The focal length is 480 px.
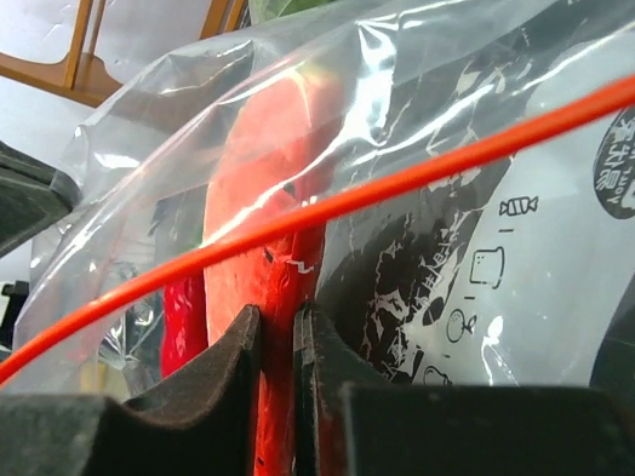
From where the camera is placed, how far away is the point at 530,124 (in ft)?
0.409

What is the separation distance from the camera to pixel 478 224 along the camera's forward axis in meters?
0.131

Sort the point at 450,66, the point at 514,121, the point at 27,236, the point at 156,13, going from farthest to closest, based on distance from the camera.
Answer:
the point at 156,13 → the point at 27,236 → the point at 450,66 → the point at 514,121

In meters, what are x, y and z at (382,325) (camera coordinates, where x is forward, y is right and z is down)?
(0.157, 0.021, 0.029)

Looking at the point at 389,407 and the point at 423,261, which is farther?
the point at 423,261

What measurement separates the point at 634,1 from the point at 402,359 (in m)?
0.105

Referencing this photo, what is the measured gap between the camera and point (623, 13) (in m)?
0.109

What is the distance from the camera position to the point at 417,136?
0.162 metres

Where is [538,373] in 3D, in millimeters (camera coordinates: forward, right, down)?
(102, 48, 29)

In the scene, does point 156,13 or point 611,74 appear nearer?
point 611,74

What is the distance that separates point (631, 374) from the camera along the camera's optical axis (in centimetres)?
8.5

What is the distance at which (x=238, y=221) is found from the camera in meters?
0.151

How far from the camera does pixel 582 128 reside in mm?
110

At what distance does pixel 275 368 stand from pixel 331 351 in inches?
1.68

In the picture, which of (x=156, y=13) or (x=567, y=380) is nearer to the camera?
(x=567, y=380)

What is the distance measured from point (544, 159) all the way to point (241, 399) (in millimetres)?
90

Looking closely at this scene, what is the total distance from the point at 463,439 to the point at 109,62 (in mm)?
740

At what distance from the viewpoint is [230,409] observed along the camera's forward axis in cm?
7.4

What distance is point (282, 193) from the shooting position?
144mm

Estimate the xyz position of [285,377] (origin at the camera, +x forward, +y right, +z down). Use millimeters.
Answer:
(136, -9, 40)

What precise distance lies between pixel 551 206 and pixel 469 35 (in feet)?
0.232

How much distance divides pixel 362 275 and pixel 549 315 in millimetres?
80

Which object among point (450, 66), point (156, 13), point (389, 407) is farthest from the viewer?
point (156, 13)
